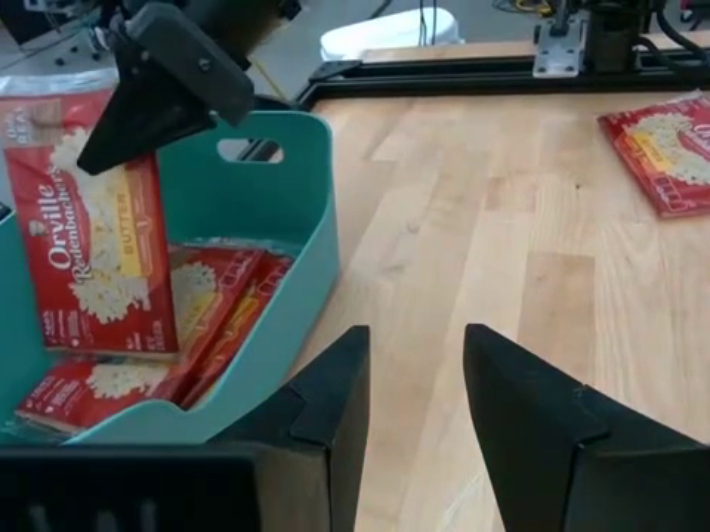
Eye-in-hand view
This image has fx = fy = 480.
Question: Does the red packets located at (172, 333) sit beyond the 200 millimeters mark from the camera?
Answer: Yes

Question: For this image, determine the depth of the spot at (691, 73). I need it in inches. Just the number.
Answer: 19.6

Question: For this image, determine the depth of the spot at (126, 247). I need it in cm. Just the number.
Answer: 29.7

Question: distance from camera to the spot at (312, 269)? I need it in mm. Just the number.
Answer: 328

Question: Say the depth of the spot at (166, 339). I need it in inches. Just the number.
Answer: 12.2

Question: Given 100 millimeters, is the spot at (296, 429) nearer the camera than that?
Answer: Yes

